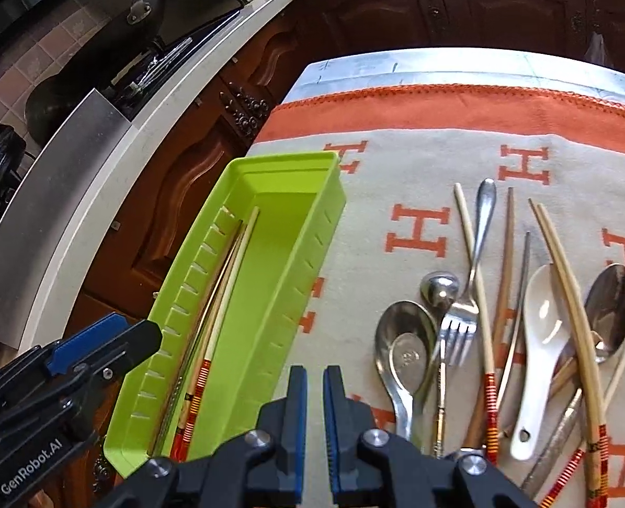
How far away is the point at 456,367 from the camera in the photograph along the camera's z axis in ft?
0.57

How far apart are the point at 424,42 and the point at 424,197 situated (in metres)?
0.67

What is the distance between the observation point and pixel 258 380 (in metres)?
0.19

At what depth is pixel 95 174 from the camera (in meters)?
0.36

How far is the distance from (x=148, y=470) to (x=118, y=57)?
0.73 m

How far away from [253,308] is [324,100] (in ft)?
0.90

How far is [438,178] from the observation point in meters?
0.25

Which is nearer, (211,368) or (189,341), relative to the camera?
(211,368)

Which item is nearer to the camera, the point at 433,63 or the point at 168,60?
the point at 433,63

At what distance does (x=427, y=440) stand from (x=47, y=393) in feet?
0.65

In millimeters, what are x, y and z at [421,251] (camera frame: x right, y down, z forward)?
(79, -3, 223)

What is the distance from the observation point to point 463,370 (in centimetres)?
17.0

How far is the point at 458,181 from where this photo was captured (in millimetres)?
240

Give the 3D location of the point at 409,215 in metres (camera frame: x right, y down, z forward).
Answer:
(0.075, -0.031, 0.241)

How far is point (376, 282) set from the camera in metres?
0.23

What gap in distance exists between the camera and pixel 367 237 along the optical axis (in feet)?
0.81

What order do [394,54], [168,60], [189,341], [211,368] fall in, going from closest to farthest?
[211,368]
[189,341]
[394,54]
[168,60]

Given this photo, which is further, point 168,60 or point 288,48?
point 288,48

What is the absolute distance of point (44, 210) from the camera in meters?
0.29

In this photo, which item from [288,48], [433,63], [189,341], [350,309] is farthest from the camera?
[288,48]

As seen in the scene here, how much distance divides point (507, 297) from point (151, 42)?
0.74 metres

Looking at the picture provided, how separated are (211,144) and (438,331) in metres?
0.47

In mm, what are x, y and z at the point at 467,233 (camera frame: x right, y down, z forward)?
(111, -17, 211)
